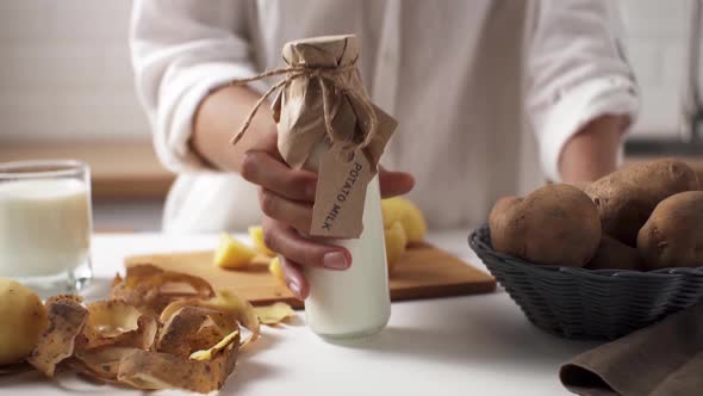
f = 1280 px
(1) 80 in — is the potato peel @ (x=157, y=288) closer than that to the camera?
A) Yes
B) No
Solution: A) Yes
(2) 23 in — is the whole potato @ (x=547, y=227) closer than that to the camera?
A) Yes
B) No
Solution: B) No
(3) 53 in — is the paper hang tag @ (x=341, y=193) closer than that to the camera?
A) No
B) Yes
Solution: B) Yes
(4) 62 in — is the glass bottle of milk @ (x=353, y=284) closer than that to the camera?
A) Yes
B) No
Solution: A) Yes
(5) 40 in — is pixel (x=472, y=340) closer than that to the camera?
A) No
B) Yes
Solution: B) Yes
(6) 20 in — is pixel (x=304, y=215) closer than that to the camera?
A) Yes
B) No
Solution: B) No
